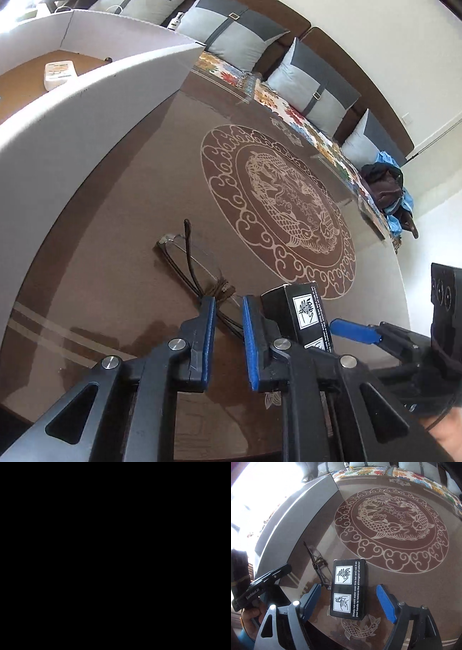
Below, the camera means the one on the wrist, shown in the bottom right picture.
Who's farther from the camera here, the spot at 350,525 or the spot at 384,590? the spot at 350,525
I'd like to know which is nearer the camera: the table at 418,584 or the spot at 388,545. the table at 418,584
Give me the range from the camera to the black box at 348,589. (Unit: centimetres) about 13.2 centimeters
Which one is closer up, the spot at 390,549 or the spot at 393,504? the spot at 390,549
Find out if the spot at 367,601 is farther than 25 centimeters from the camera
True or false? false
